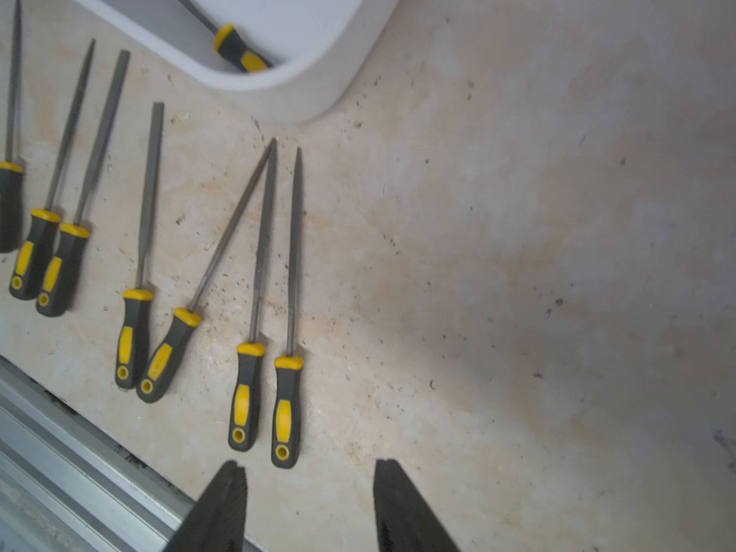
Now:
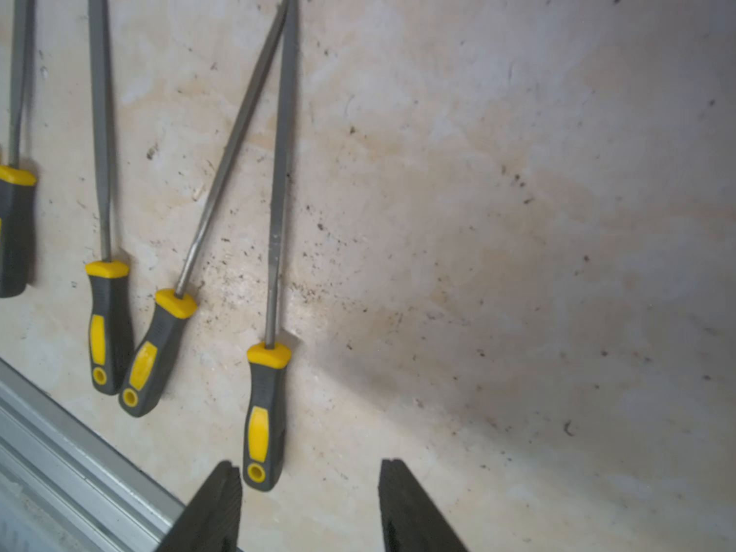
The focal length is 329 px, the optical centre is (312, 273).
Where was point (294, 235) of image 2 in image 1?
[269, 271]
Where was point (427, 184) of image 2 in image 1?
[345, 243]
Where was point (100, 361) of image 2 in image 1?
[125, 361]
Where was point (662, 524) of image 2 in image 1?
[483, 439]
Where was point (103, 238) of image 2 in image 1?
[138, 273]
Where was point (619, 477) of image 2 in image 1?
[458, 411]
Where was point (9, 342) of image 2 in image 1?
[35, 359]
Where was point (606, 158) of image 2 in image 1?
[428, 232]
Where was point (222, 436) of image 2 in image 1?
[211, 419]
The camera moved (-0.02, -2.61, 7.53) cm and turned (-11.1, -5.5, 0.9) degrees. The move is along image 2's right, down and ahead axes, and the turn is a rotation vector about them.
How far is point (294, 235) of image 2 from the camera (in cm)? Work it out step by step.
In image 1: (269, 271)
Lens distortion: small
Corrected for the turn = (269, 271) rotated by (11.1, 5.5, -0.9) degrees = (300, 207)
Shift in y = 207 - 235 = -28 px
Pixels from centre = 207 - 273 = -66 px
Depth = (focal length × move down - pixels from centre × move ahead) / shift = (329 × (-2.61) - (-66) × 7.53) / (-28) = (-858.69 - (-496.98)) / (-28) = -361.71 / (-28) = 12.9 cm
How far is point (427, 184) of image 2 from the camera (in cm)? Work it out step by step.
In image 1: (345, 243)
Lens distortion: small
Corrected for the turn = (345, 243) rotated by (11.1, 5.5, -0.9) degrees = (378, 175)
Shift in x = 378 - 427 = -49 px
Pixels from centre = 378 - 312 = 66 px
Depth = (focal length × move right - pixels from centre × move ahead) / shift = (329 × (-0.02) - 66 × 7.53) / (-49) = (-6.58 - 496.98) / (-49) = -503.56 / (-49) = 10.3 cm
